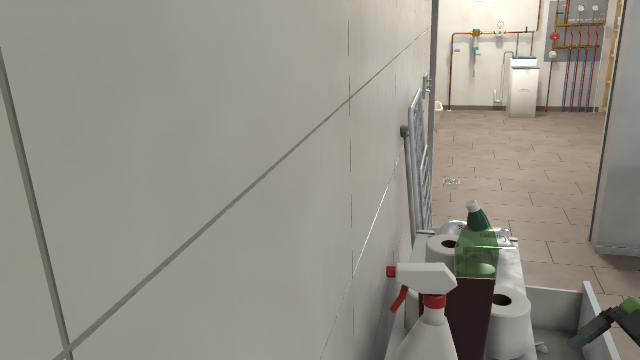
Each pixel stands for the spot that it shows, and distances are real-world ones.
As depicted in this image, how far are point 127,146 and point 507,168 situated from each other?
4760 mm

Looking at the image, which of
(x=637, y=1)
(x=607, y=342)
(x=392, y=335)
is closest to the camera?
(x=392, y=335)

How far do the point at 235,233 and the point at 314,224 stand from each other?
0.750 ft

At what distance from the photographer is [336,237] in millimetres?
721

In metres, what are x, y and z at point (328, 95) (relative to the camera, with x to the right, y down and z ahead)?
(0.011, -0.106, 0.635)

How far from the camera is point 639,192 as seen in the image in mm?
2897

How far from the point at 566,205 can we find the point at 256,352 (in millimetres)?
3841

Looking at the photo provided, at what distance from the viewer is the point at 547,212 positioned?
366.9cm

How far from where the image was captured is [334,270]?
0.719 m

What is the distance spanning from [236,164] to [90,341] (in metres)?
0.173

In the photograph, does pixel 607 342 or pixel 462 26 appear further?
pixel 462 26

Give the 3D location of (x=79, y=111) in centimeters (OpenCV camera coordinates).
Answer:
(-10.2, -2.9, 21.5)

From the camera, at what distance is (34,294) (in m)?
0.196

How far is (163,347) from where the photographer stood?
28.9 cm

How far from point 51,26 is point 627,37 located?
3.098m

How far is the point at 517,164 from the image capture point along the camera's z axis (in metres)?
4.750

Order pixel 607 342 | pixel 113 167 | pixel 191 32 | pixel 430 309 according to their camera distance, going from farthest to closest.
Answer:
pixel 607 342 > pixel 430 309 > pixel 191 32 > pixel 113 167

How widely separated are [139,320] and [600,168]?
3290 mm

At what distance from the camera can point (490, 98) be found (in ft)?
23.086

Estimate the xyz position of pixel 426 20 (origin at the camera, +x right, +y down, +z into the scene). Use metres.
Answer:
(0.515, -0.772, 2.460)

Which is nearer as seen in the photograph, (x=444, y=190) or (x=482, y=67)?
(x=444, y=190)

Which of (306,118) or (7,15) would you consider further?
(306,118)

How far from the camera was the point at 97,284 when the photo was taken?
0.760 ft
